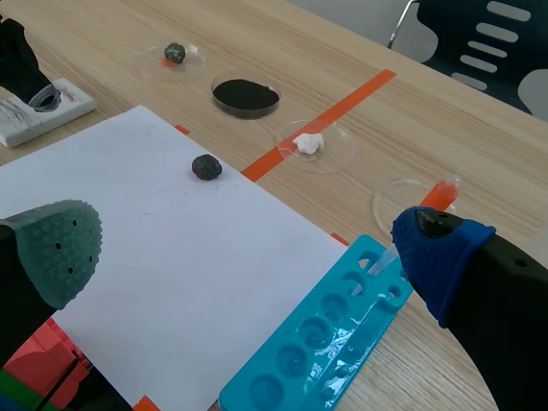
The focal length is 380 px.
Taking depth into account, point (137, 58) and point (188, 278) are 34.5 centimetres apart.
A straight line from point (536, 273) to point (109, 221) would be 33.2 centimetres long.
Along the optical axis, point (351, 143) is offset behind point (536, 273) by 36.7 centimetres.
